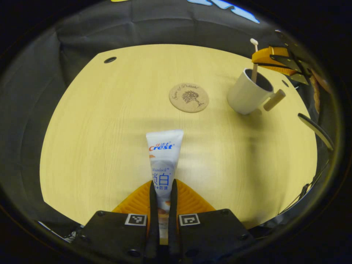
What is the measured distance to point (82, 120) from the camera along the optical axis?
25.0 centimetres

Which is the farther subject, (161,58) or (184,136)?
(161,58)

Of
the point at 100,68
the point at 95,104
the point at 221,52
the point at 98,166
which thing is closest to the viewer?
the point at 98,166

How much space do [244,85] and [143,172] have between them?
30.6 centimetres

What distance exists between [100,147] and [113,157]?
46 mm

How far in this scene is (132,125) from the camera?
0.254 metres

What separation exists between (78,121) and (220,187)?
1.352 feet

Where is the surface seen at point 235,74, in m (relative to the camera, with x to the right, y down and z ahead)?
(0.232, -0.248, 0.355)

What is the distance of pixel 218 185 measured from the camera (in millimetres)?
214

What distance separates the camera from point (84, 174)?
0.198 metres

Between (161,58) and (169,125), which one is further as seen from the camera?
(161,58)

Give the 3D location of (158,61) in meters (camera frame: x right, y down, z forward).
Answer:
(-0.055, -0.297, 0.358)

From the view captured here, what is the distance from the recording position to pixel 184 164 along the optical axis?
0.229m

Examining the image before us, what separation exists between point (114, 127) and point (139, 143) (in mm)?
76

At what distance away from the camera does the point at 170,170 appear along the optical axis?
0.118 metres

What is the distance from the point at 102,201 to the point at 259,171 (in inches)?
15.14

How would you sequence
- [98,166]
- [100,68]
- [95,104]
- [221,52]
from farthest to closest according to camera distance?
[221,52]
[100,68]
[95,104]
[98,166]

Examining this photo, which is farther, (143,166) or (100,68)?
(100,68)

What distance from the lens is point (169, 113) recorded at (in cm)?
27.1

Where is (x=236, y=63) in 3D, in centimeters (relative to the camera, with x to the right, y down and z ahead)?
(28.7, -35.5, 39.7)

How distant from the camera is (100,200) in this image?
0.179m

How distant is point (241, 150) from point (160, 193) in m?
0.226

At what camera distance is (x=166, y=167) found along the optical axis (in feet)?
0.391
